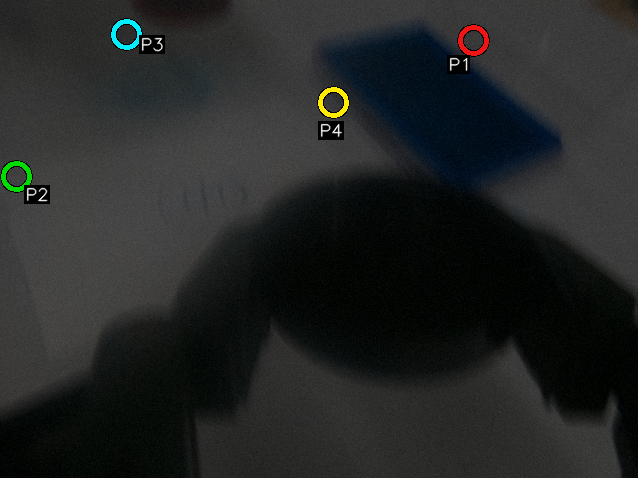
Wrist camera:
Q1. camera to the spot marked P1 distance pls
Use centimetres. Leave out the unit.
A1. 32.3

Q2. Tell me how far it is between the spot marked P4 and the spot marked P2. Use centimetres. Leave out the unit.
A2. 16.5

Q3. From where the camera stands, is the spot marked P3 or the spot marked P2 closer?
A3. spot marked P2

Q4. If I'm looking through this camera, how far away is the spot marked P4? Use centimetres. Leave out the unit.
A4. 26.0

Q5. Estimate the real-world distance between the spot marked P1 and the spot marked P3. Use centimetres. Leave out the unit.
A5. 24.5

